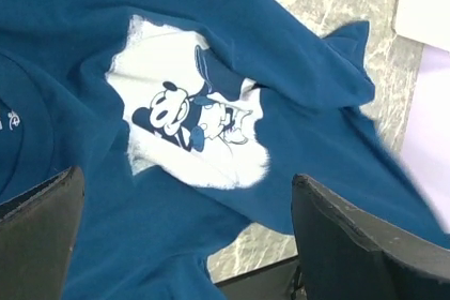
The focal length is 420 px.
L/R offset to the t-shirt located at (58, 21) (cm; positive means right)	-9.2
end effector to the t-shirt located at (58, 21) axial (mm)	148
